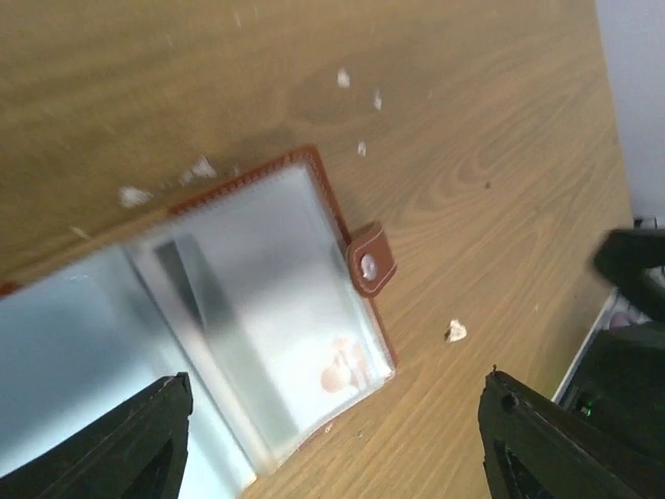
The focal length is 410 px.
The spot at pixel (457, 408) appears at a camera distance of 24 centimeters.
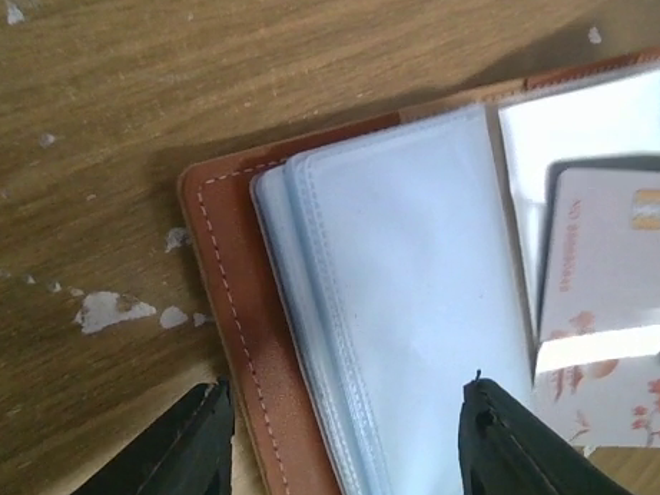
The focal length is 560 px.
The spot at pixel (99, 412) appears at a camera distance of 11 centimeters.
